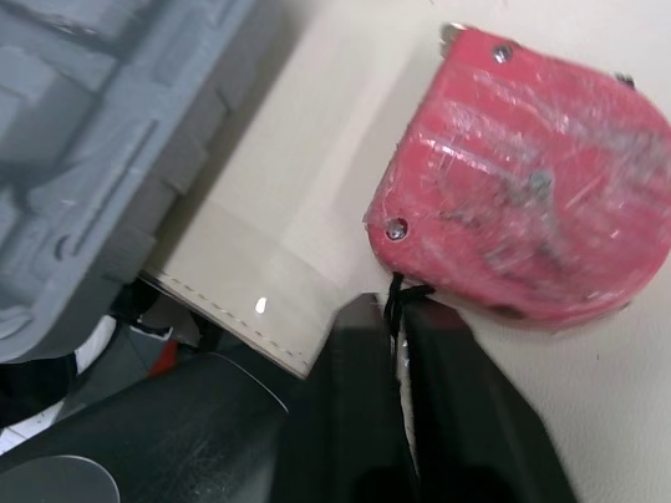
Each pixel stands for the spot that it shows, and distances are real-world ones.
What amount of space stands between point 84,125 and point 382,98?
0.077 m

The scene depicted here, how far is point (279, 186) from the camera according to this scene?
0.390 ft

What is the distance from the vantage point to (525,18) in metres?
0.118

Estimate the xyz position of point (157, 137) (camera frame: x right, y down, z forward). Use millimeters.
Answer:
(-38, -25, 107)

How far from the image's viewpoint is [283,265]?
0.372 feet

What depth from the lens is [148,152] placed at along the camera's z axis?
0.350ft

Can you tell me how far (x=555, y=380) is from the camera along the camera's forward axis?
0.314 ft

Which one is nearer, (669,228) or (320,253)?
(669,228)

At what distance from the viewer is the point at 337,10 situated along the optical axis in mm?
128

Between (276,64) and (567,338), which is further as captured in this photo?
(276,64)

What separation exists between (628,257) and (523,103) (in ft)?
0.118

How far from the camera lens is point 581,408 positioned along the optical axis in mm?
93

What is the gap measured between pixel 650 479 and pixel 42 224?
14.6 centimetres

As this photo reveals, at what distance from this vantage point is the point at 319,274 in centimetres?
11.1

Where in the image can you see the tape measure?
(538,197)

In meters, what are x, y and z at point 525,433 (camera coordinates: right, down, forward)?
(0.025, 0.024, 0.061)

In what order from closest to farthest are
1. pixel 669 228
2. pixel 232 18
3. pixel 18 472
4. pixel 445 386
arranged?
pixel 445 386 → pixel 669 228 → pixel 232 18 → pixel 18 472

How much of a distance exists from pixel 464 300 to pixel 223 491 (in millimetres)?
174
